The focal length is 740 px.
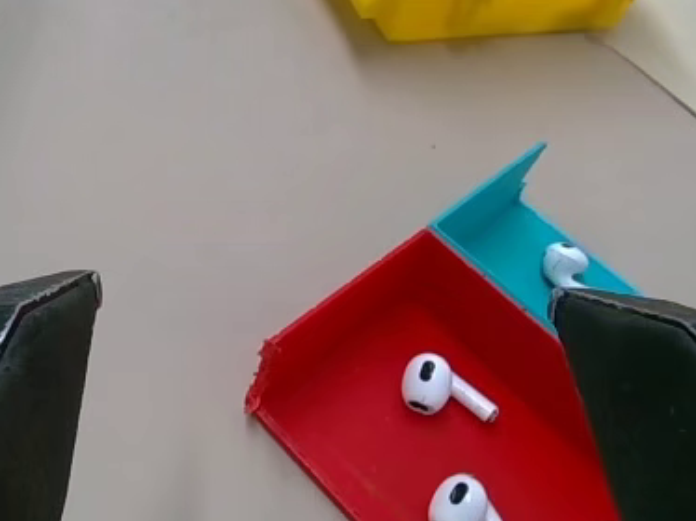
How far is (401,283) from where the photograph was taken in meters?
0.245

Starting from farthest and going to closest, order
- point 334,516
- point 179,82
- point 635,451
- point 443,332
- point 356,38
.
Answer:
1. point 356,38
2. point 179,82
3. point 443,332
4. point 334,516
5. point 635,451

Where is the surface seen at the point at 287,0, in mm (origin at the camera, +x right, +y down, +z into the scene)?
(-30, -126, 354)

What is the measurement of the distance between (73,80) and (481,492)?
0.703ft

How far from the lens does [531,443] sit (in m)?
0.233

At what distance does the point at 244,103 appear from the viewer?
302 mm

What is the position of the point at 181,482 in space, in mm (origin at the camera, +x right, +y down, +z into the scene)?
(-46, 61, 199)

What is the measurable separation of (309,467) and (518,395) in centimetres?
7.4

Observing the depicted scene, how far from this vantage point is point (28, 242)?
23.3 centimetres

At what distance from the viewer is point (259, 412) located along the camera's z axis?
0.215 metres

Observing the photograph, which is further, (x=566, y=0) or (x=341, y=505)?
(x=566, y=0)

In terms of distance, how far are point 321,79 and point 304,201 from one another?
0.247 feet

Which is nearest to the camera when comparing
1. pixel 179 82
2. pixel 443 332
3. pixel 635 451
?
pixel 635 451

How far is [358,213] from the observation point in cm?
27.9

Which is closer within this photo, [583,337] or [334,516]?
[583,337]

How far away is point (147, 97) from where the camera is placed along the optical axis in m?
0.289

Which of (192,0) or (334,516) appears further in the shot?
(192,0)

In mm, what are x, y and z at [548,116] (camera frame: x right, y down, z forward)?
(91, -67, 348)

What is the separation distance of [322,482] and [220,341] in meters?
0.054

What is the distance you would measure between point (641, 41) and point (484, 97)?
12.5 centimetres

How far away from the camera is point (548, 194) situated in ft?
1.027

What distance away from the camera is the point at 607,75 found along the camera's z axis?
383mm

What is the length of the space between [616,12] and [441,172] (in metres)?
0.161
